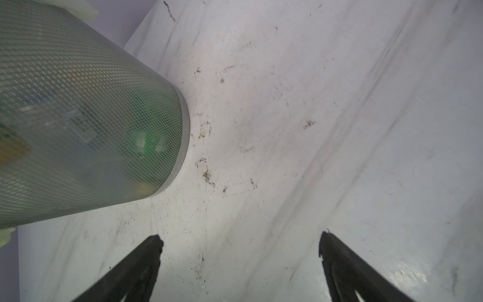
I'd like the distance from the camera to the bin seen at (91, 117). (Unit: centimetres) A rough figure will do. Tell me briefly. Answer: Around 16 centimetres.
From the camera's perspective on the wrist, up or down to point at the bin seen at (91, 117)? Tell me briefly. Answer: Up, toward the bin seen at (91, 117).
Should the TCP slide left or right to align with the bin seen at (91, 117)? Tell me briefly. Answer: Left.
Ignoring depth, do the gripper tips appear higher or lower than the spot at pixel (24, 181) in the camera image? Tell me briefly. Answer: The gripper tips are lower in the camera image.
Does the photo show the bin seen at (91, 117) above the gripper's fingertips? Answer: Yes.
